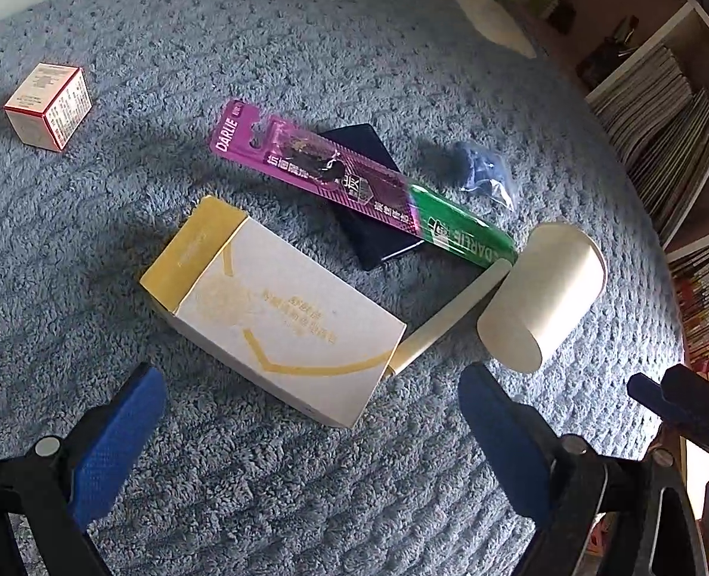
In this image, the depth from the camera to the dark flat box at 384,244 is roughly 20.0 cm.
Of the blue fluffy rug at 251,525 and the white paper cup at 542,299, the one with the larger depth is the white paper cup.
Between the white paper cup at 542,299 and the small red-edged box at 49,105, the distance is 29.5 cm.
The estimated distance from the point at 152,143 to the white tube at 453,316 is 20.6 cm.
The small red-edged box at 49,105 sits 12.9 cm from the camera.
